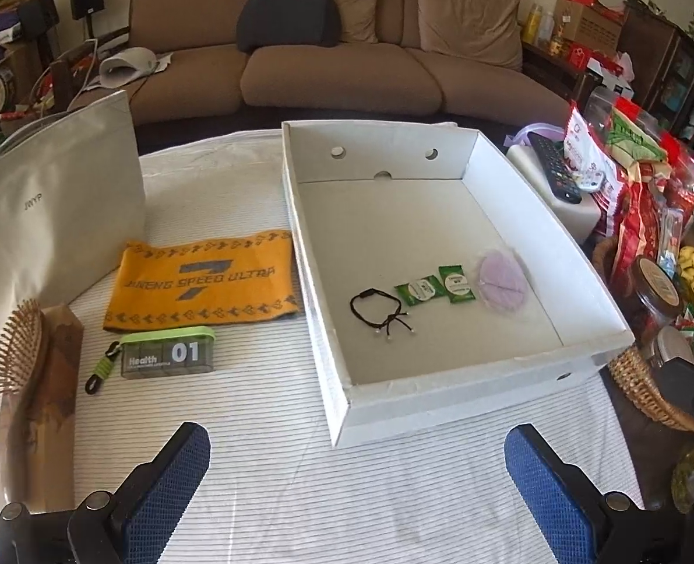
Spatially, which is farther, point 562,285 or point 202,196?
point 202,196

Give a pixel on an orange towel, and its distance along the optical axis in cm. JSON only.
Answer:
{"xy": [201, 281], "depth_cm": 38.4}

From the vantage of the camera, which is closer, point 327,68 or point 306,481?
point 306,481

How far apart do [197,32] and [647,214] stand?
159.0cm

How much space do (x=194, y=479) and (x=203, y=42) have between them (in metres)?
1.608

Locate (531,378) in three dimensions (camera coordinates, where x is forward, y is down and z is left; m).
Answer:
(0.264, 0.078, -0.154)

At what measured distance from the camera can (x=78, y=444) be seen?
255 millimetres

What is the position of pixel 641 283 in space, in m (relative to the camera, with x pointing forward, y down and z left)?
(0.324, -0.009, -0.350)

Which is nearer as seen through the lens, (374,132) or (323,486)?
(323,486)

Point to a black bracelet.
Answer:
[381,311]

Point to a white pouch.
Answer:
[45,217]

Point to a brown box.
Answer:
(39, 398)

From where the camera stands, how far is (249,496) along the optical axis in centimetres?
25.4

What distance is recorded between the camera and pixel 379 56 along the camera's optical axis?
1.102 m

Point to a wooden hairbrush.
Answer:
(18, 344)

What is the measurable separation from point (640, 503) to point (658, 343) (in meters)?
0.193

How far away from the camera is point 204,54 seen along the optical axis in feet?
3.425

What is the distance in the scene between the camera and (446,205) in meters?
0.525

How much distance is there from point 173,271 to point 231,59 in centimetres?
98.8

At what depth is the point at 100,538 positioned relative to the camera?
0.047 meters

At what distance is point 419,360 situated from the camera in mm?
352

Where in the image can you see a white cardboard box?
(592, 338)

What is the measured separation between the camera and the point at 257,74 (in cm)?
93.4
